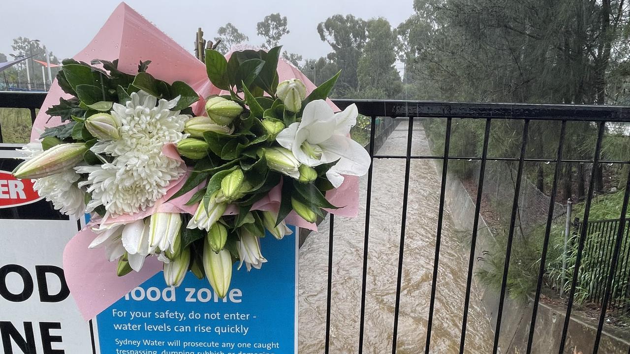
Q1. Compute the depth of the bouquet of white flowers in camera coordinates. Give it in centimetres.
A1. about 66.2 cm

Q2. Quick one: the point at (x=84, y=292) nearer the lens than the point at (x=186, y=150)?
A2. no

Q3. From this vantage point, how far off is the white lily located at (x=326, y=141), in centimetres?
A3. about 63.1 cm

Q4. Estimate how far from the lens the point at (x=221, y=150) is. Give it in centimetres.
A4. about 63.1 cm

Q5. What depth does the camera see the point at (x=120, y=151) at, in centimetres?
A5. about 61.0 cm

